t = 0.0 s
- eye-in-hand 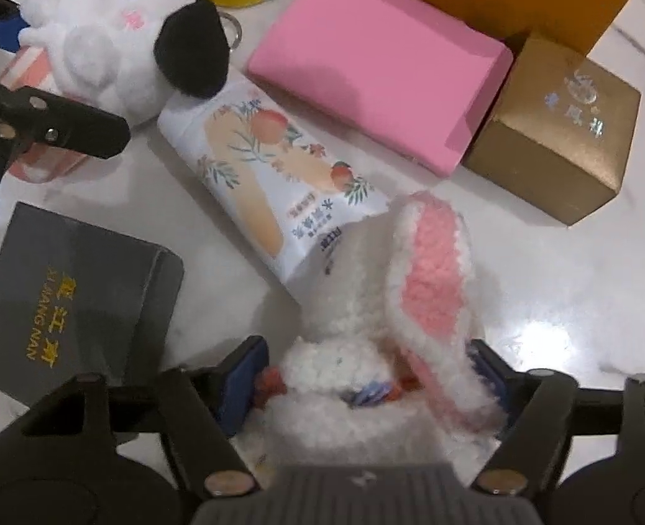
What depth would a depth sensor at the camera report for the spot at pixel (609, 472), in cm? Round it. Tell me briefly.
It's about 5 cm away.

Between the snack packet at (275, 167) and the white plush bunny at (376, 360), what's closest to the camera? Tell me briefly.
The white plush bunny is closer to the camera.

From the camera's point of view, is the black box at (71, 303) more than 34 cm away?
No.

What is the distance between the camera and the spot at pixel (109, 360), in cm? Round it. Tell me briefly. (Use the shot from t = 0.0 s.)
It's 16 cm away.

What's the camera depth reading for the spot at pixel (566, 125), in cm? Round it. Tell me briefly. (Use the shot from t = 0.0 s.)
Looks like 16 cm.

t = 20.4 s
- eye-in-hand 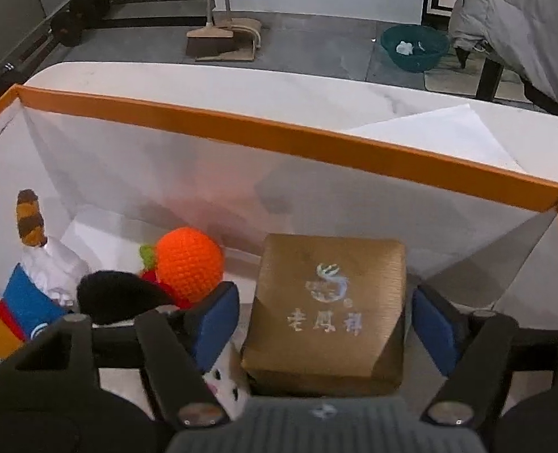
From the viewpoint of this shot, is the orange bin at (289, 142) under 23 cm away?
Yes.

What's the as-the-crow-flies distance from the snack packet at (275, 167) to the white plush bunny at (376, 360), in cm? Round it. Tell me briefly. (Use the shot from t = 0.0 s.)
Looks like 9 cm.

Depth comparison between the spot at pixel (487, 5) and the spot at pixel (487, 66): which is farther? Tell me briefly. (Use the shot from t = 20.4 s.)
That's the spot at pixel (487, 66).

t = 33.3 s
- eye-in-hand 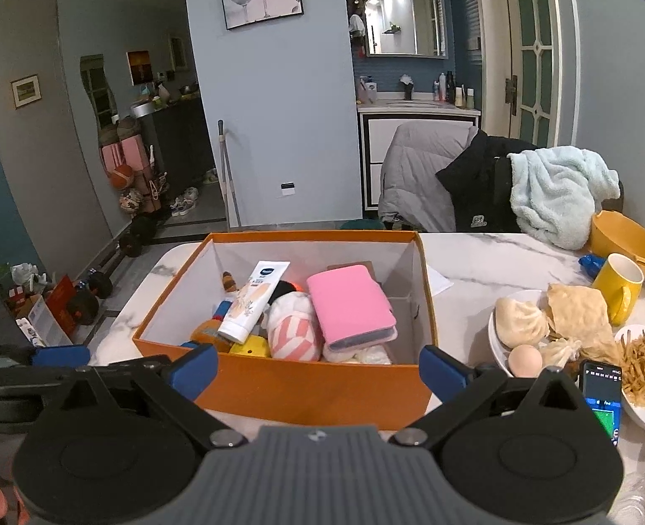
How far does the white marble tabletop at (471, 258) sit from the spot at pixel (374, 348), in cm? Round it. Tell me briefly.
33 cm

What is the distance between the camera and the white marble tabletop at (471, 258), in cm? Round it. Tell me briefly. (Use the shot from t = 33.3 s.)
The depth is 54 cm.

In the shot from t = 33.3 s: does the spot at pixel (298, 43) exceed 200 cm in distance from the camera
No.

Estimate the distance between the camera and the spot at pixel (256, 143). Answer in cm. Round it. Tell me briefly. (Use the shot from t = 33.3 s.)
186 cm, roughly.

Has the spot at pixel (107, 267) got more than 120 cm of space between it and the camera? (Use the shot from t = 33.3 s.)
Yes.

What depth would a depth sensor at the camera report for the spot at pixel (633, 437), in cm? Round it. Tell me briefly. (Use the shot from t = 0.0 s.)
6 cm, roughly.

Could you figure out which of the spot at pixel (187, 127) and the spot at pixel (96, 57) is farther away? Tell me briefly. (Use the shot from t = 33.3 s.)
The more distant is the spot at pixel (187, 127).

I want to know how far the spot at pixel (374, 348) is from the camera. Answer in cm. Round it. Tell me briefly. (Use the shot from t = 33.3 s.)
About 32 cm from the camera.

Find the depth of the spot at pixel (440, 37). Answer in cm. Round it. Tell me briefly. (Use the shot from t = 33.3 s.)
Somewhere near 189 cm.

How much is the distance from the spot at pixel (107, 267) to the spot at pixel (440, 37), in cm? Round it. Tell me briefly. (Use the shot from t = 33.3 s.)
Best guess: 321 cm.

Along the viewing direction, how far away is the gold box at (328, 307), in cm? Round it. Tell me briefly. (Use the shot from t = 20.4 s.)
16 cm or so.

